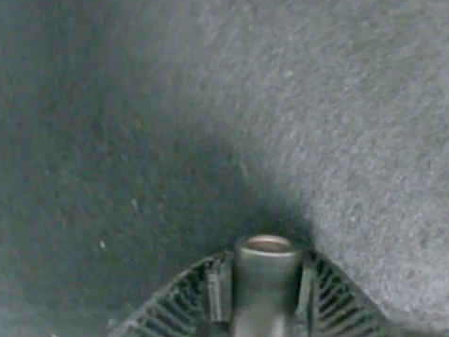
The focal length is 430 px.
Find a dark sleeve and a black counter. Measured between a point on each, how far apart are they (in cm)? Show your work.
Dark sleeve: at (262, 331), depth ≈ 12.3 cm
Black counter: at (152, 92), depth ≈ 13.8 cm
Difference across the image ≈ 8.0 cm
Depth difference = 13.8 − 12.3 = 1.5 cm
Total distance = √(difference across the image² + depth difference²) = √(8.0² + 1.5²) = 8.1 cm
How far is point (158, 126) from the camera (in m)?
0.140
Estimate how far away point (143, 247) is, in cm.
15.2
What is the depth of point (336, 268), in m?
0.116
